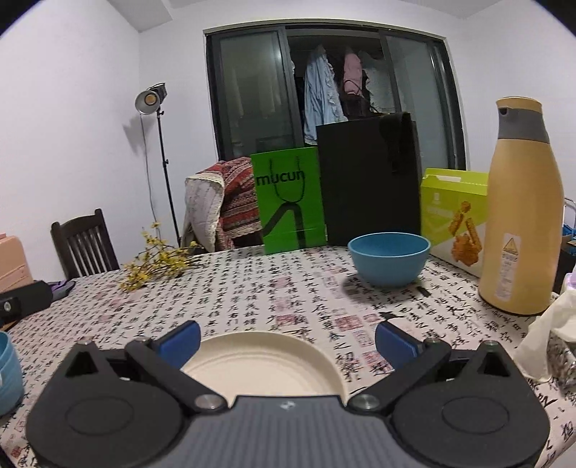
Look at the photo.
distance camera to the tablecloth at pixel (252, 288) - 54 centimetres.
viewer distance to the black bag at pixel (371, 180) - 62 centimetres.
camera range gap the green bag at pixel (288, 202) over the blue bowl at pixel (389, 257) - 31 centimetres.
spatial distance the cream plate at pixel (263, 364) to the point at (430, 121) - 280 centimetres.
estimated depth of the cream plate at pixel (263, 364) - 28 centimetres.
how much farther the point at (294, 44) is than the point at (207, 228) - 97 centimetres.
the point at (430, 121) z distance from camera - 216 centimetres.
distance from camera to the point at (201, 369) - 28 centimetres.
